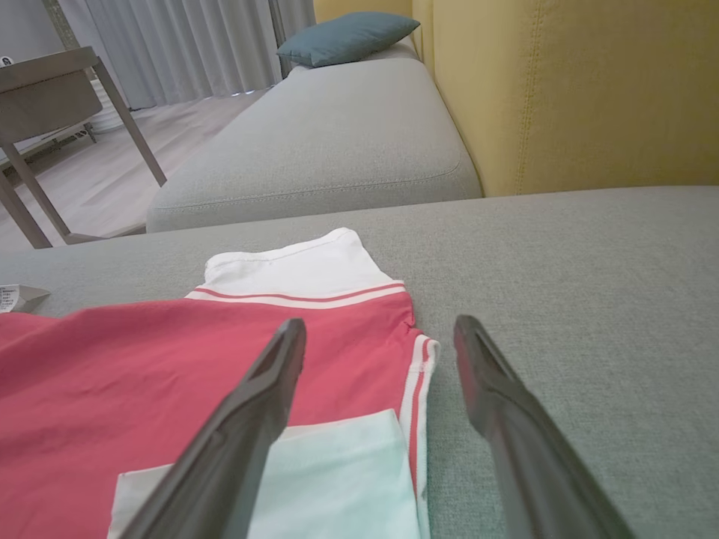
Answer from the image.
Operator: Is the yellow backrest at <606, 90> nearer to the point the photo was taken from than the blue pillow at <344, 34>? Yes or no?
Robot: Yes.
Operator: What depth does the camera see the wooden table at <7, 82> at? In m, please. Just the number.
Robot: 0.833
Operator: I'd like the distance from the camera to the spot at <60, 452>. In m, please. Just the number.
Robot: 0.193
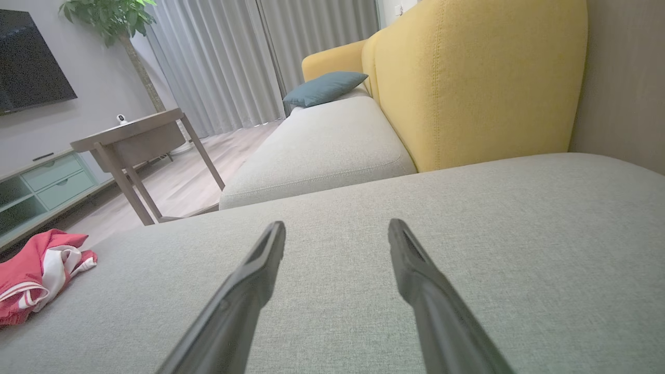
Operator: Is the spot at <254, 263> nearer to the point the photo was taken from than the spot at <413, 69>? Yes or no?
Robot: Yes.
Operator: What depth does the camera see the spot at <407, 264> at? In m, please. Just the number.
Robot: 0.085
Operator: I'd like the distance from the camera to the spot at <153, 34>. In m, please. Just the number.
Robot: 3.307
